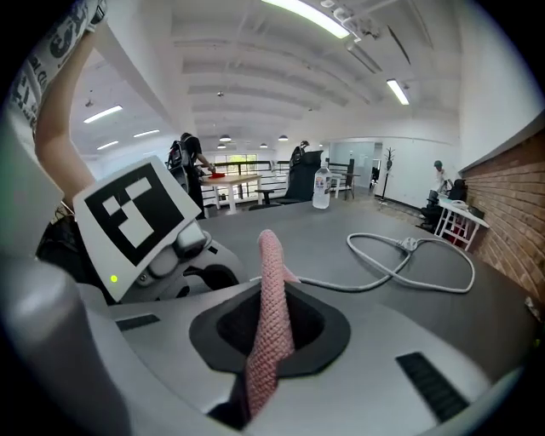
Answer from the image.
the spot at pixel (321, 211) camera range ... 0.53 m.
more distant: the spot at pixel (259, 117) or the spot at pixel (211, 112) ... The spot at pixel (259, 117).
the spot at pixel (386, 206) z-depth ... 3.19 m.
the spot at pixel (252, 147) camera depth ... 5.27 m.
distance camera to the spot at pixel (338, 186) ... 2.62 m.
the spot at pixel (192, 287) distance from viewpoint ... 0.18 m.
